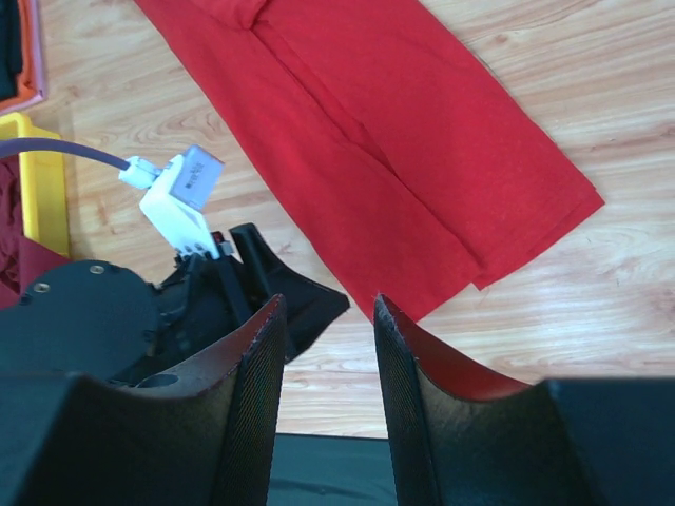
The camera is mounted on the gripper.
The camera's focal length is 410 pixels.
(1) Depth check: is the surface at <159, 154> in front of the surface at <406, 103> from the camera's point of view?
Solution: no
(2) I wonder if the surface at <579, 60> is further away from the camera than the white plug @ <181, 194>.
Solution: yes
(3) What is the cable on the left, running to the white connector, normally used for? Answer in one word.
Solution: Connecting
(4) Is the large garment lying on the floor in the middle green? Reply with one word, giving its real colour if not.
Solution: Red
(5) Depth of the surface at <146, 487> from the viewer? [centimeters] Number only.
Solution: 4.7
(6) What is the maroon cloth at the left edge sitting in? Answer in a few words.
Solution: In a yellow bin
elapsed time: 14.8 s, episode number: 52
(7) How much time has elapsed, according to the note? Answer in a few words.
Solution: 14.8 s
